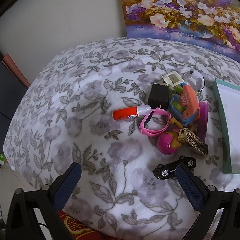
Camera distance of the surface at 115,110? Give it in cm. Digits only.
23
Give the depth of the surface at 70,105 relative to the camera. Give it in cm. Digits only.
29
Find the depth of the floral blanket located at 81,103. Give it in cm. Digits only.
29
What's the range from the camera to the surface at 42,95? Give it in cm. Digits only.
37
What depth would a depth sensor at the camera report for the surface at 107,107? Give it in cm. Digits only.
26
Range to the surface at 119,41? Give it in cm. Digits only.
43
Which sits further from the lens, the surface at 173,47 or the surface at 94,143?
surface at 173,47
